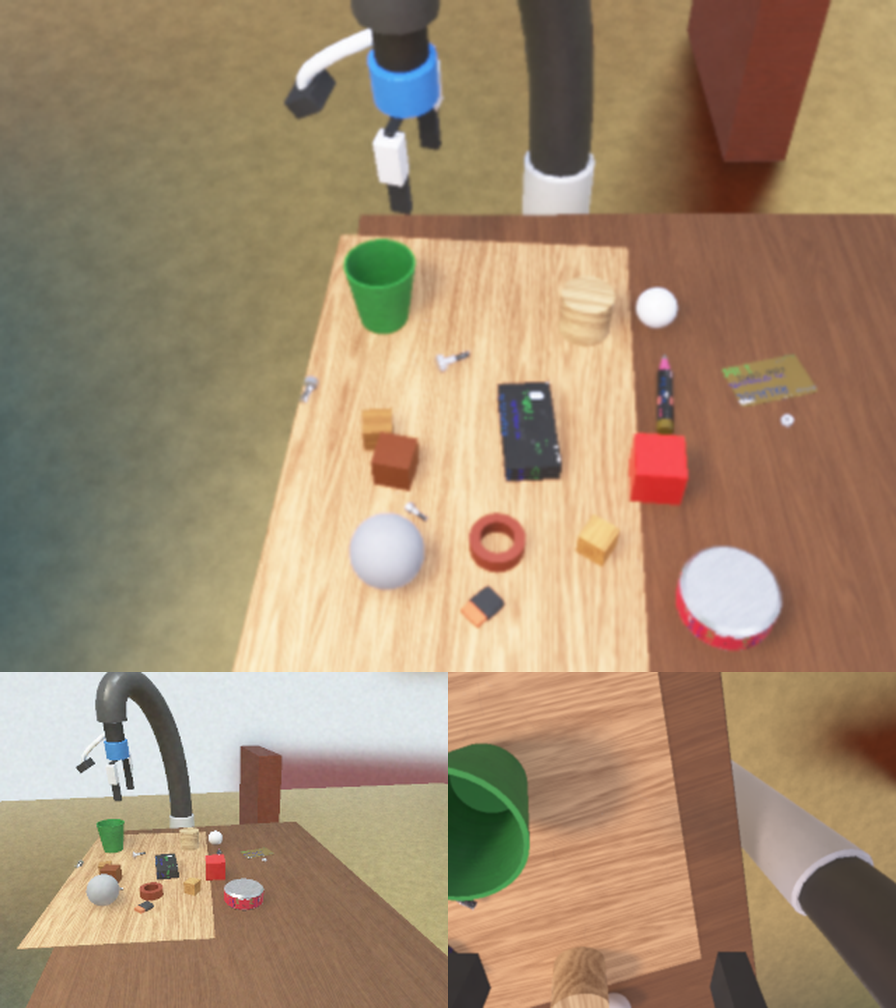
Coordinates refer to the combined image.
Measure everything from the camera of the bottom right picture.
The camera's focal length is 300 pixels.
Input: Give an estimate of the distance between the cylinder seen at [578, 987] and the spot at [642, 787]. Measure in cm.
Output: 19.6 centimeters
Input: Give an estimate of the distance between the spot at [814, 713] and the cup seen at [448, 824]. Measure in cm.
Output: 128.7 centimeters
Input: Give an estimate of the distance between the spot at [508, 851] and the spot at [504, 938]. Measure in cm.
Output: 15.6 centimeters
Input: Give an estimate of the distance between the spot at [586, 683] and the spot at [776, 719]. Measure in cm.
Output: 110.6 centimeters
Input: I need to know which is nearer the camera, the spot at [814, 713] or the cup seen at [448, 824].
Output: the cup seen at [448, 824]
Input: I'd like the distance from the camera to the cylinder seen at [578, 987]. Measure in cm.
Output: 28.2 centimeters
